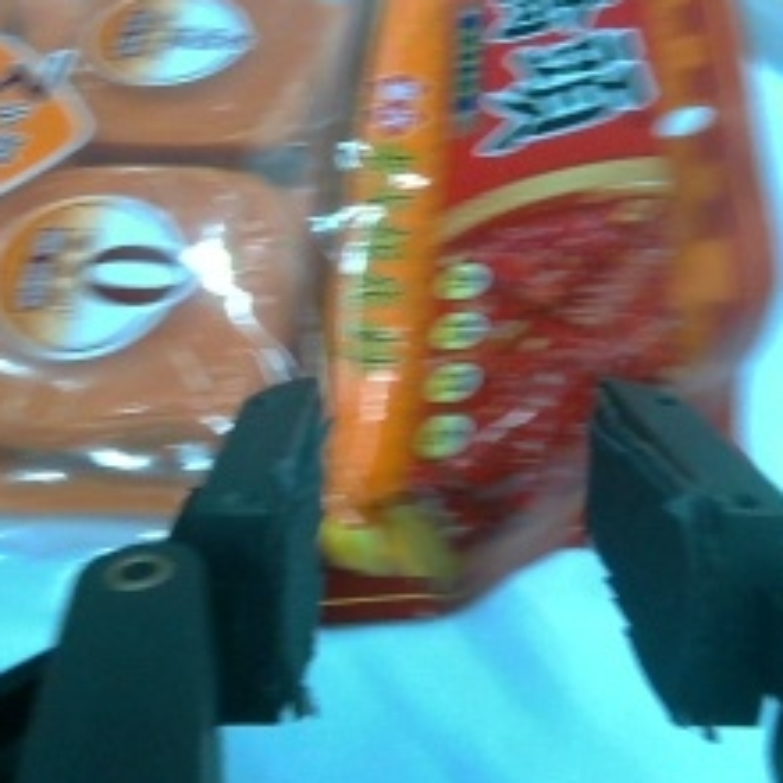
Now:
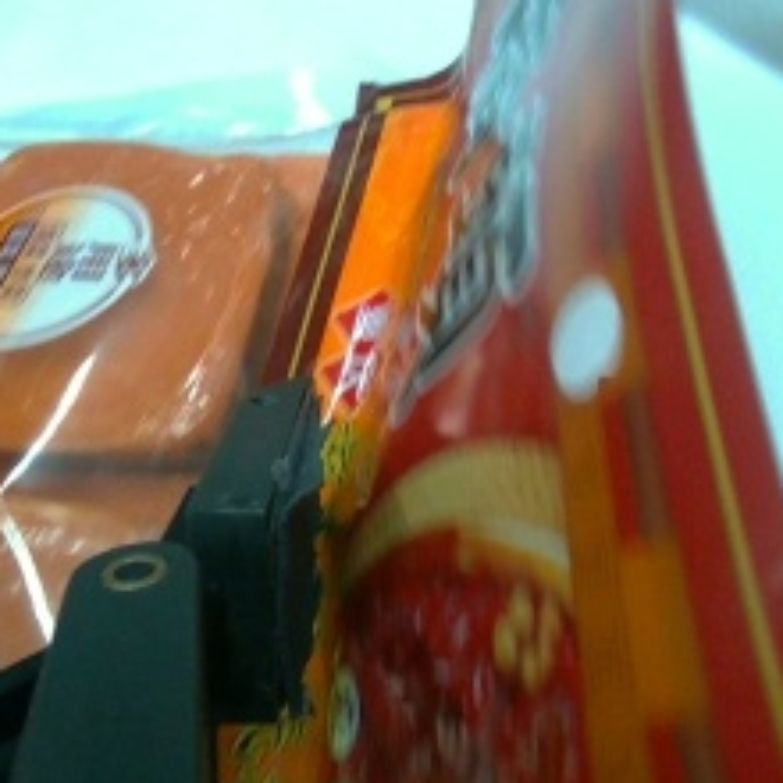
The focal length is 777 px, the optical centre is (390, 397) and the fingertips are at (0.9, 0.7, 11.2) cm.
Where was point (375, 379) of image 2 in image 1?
[423, 123]
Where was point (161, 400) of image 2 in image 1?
[280, 119]
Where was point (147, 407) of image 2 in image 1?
[271, 122]
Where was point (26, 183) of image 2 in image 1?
out of view
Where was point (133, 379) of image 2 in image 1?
[261, 106]
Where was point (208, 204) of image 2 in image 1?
[282, 7]
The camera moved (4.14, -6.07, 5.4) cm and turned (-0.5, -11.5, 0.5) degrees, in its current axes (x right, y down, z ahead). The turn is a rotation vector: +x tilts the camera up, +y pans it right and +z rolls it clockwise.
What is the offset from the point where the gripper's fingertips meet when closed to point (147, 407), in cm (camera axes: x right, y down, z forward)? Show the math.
Same point in image 1: (271, 122)
Lens distortion: small
With the camera's turn undone = (271, 122) rotated by (0.5, 11.5, -0.5) degrees = (425, 118)
Shift in y = 118 − 407 = -289 px
Pixels from centre = 118 − 397 = -279 px
Depth = (focal length × move down − pixels from centre × move ahead) / shift = (777 × (-6.07) − (-279) × 5.4) / (-289) = (-4716.39 − (-1506.6)) / (-289) = -3209.79 / (-289) = 11.1 cm
Right of the camera = (x − centre x) × depth / focal length = (147 − 390) × 11.1 / 777 = -3.5 cm
Down from the camera = (y − centre y) × depth / focal length = (407 − 397) × 11.1 / 777 = 0.1 cm
From the fingertips = (right, down, depth) − fingertips = (-3.5, 0.1, 11.1) − (0.9, 0.7, 11.2) = (-4.4, -0.6, -0.1) cm
Would the fingertips close on that exact spot? maybe
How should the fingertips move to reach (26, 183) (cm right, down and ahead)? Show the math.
Same point in image 1: out of view, so can't triangulate
Estimated depth ≈ 12.7 cm
Right of the camera = (x − centre x) × depth / focal length = (26 − 390) × 12.7 / 777 = -5.9 cm
Down from the camera = (y − centre y) × depth / focal length = (183 − 397) × 12.7 / 777 = -3.5 cm
From the fingertips = (right, down, depth) − fingertips = (-5.9, -3.5, 12.7) − (0.9, 0.7, 11.2) = (-6.8, -4.2, 1.5) cm
Would the fingertips close on that exact spot? no
